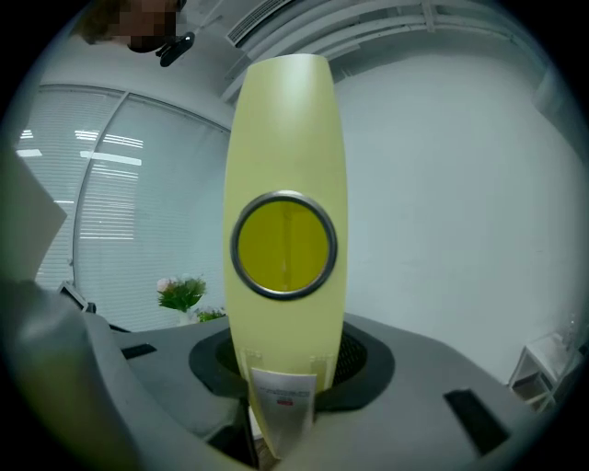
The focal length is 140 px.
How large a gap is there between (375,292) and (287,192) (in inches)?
34.58

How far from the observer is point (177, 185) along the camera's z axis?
82.5 centimetres

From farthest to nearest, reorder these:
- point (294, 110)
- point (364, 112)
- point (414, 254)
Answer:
point (364, 112) > point (414, 254) > point (294, 110)

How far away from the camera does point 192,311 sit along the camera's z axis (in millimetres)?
493

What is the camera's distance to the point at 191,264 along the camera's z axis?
0.827 meters

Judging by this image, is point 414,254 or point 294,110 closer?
point 294,110

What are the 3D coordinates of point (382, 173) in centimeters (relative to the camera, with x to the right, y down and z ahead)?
(51.2, -35.8, 70.1)

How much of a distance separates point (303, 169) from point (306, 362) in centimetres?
9.8

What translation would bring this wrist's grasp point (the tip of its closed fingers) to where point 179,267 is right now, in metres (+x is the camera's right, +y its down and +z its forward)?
(-0.771, 0.168, 0.654)

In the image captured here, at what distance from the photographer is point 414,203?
23.11 inches

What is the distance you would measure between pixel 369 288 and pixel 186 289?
3.091 ft

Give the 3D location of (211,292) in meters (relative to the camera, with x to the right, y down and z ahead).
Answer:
(-0.607, 0.419, 0.876)

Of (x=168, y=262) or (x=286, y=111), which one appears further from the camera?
(x=168, y=262)

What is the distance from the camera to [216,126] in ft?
3.547

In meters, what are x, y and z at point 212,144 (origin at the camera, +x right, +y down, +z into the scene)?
(-0.783, -0.846, 1.065)

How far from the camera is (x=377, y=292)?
2.295 ft

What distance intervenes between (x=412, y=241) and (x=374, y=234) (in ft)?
0.703

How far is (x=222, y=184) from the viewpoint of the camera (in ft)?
3.601

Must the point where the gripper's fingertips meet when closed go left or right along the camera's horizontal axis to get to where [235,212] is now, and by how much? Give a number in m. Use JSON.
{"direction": "left", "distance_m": 0.019}

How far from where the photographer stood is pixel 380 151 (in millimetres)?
698

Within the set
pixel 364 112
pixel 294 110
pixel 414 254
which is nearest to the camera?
pixel 294 110

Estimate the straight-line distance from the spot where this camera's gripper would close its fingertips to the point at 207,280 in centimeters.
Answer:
102.9

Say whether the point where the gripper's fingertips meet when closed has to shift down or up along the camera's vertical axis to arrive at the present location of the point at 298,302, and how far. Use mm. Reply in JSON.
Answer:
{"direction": "up", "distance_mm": 23}

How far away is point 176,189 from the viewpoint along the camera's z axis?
0.819 meters

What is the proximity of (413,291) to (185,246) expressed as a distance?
1425mm

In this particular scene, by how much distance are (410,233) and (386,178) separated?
33.4cm

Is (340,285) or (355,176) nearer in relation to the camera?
(340,285)
